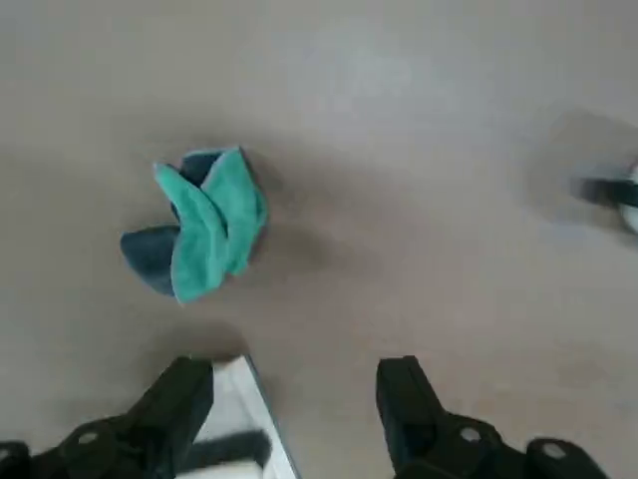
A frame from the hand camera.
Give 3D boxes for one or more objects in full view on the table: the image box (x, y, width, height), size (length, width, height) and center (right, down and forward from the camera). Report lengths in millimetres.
1. green cloth: [155, 148, 112, 155]; [129, 87, 46]; [-89, -10, 338] mm

